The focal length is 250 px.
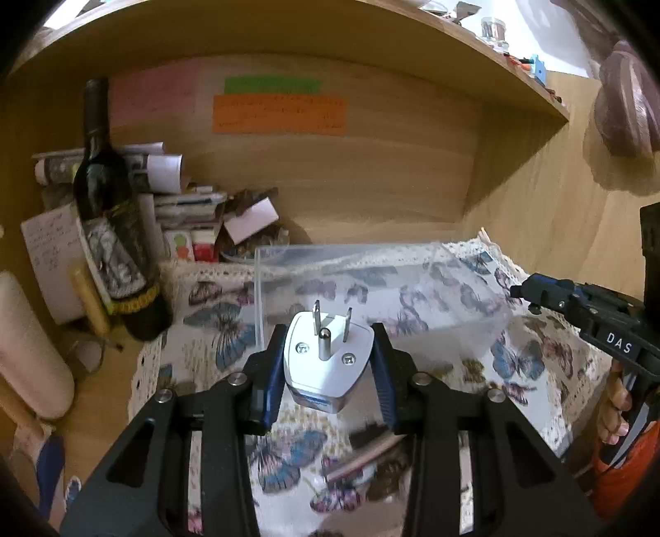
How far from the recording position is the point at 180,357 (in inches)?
8.80

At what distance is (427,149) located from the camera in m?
0.431

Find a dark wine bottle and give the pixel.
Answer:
[111, 223]

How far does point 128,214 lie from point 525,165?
1.968 ft

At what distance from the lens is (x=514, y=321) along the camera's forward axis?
1.046ft

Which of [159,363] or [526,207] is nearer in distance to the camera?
[159,363]

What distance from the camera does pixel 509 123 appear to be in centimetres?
34.9

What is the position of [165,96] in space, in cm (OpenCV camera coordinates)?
(-24.3, -25.2, 25.2)

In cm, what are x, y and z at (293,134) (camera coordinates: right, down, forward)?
(-5.7, -20.6, 35.4)

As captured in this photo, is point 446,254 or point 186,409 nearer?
point 186,409

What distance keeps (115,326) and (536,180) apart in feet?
2.325

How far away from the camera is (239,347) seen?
24.8cm

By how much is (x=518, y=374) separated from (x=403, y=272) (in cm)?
24.7

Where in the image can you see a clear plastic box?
(371, 285)

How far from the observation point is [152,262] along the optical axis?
0.759 ft

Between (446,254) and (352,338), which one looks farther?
(446,254)

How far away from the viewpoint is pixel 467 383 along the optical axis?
0.755 feet

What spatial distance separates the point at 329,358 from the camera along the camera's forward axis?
0.097 m

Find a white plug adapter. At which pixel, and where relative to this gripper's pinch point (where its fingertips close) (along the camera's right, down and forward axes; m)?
(326, 359), offset (-0.001, 0.002, -0.034)

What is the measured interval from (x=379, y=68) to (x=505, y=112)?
0.902 feet
